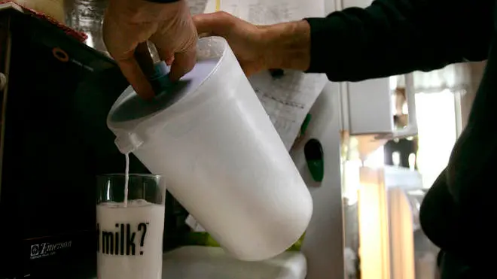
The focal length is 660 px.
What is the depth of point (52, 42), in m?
0.70
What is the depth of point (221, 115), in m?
0.67
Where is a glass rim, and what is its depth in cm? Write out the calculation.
Pixel: (129, 175)
Edge pixels: (96, 175), (161, 176)
Size in pixels = √((161 - 96)² + (176 - 175)²) = 65 px
Actual size ≈ 6.7 cm
Distance = focal length · actual size / size in pixels = 660 · 6.7 / 65 = 68.0 cm
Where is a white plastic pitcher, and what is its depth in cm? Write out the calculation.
Pixel: (218, 155)
Edge pixels: (129, 87), (289, 245)
Size in pixels = √((289 - 129)² + (245 - 87)²) = 225 px
Actual size ≈ 23.8 cm
Distance = focal length · actual size / size in pixels = 660 · 23.8 / 225 = 69.8 cm
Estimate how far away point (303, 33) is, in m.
0.96
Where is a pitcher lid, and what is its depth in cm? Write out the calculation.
Pixel: (160, 105)
Edge pixels: (114, 132), (224, 42)
Size in pixels = √((224 - 114)² + (132 - 42)²) = 142 px
Actual size ≈ 14.3 cm
Distance = focal length · actual size / size in pixels = 660 · 14.3 / 142 = 66.5 cm
